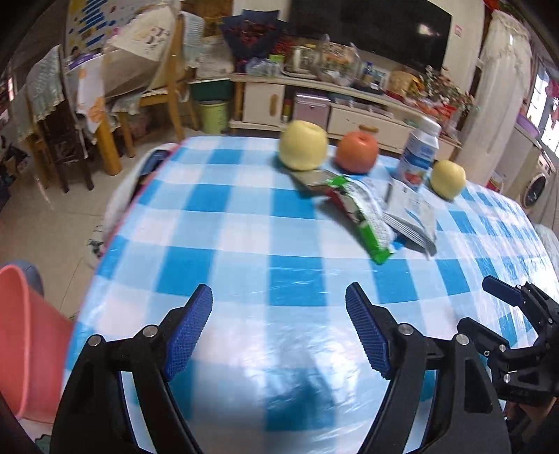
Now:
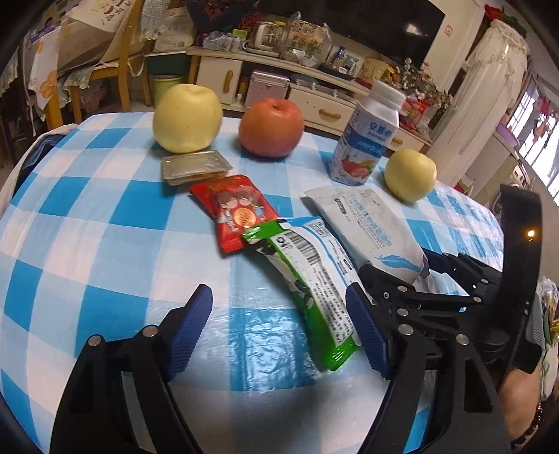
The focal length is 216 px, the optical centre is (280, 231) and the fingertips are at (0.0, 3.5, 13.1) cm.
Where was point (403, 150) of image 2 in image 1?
[441, 161]
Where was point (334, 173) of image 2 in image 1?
[400, 182]
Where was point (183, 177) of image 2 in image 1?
[318, 185]
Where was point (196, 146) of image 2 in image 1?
[314, 166]
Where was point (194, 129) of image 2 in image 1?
[313, 154]
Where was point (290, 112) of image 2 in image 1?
[370, 142]
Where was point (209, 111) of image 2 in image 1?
[323, 141]
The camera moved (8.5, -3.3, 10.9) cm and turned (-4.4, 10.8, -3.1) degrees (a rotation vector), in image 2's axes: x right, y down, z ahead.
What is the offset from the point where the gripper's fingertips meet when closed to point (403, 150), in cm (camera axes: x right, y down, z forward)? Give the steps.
Match in image 1: (441, 161)
Lens distortion: too large to triangulate
Depth ≈ 25.3 cm
Right of the camera ≈ 17.2 cm
Down from the camera ≈ -11.3 cm
From the fingertips = (right, down, depth) − fingertips = (17.2, -11.3, 25.3) − (0.0, 3.5, 13.1) = (17.2, -14.8, 12.2) cm
Between the fingers? no
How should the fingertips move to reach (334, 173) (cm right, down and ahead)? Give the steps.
Match in image 1: (400, 182)
Lens distortion: too large to triangulate
Depth ≈ 25.3 cm
Right of the camera ≈ 6.6 cm
Down from the camera ≈ -7.2 cm
From the fingertips = (right, down, depth) − fingertips = (6.6, -7.2, 25.3) − (0.0, 3.5, 13.1) = (6.6, -10.7, 12.2) cm
Between the fingers? no
